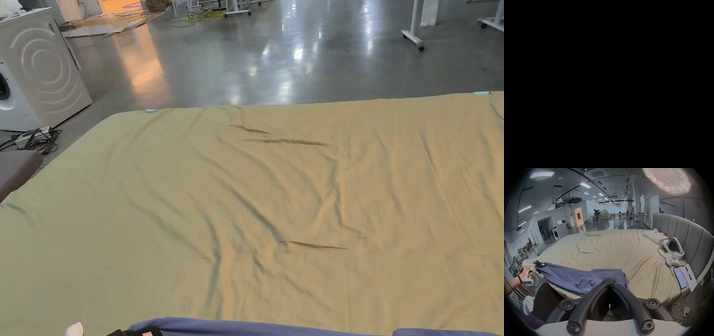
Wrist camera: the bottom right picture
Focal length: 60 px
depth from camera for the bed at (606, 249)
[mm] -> About 536 mm.
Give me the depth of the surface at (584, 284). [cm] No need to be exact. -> About 26 cm.
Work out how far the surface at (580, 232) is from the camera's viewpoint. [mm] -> About 3673 mm.
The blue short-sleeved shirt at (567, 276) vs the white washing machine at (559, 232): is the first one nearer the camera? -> Yes.
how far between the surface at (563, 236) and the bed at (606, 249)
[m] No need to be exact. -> About 2.75 m.
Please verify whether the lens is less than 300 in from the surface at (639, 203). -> Yes.
